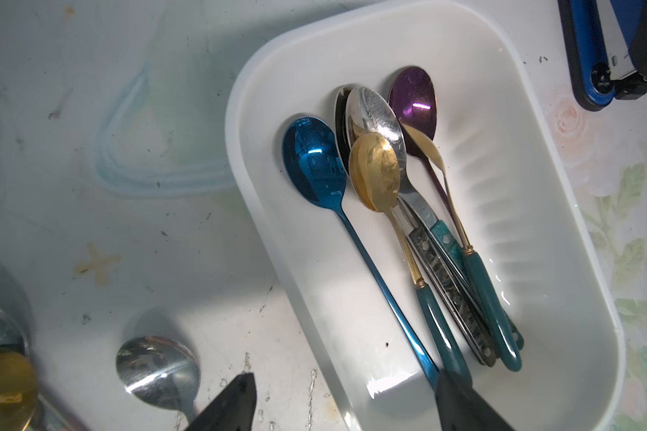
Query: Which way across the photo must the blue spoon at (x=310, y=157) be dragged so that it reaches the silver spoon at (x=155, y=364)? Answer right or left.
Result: left
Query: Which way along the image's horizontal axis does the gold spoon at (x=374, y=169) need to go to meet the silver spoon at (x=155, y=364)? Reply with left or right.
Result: left
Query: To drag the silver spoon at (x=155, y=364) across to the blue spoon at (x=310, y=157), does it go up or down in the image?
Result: up
